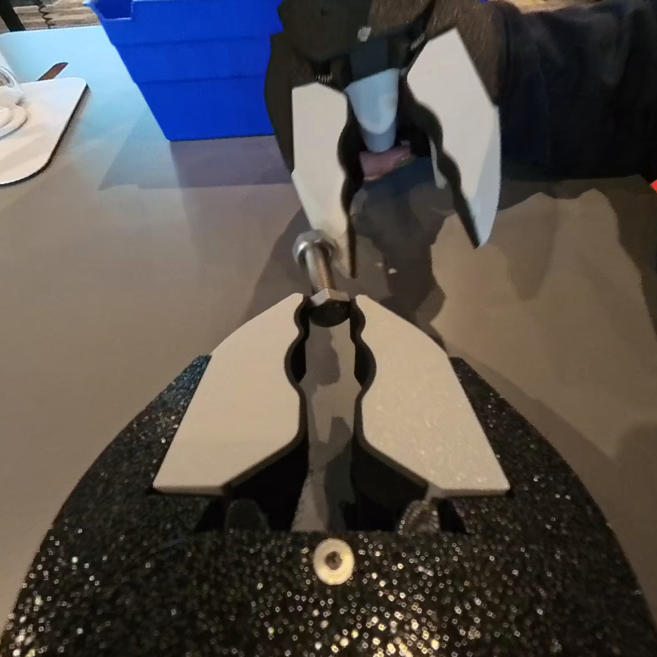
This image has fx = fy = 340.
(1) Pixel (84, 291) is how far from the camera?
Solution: around 22.4 centimetres
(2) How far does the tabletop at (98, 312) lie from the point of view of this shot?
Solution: around 21.4 centimetres
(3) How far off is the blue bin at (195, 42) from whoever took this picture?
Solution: around 25.3 centimetres
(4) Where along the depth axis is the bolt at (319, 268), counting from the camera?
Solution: around 13.7 centimetres
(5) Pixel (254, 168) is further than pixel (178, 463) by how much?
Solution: around 22.8 centimetres
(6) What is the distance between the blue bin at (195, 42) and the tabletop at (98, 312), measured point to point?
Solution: around 21.3 centimetres
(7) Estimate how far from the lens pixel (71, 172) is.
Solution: around 30.6 centimetres
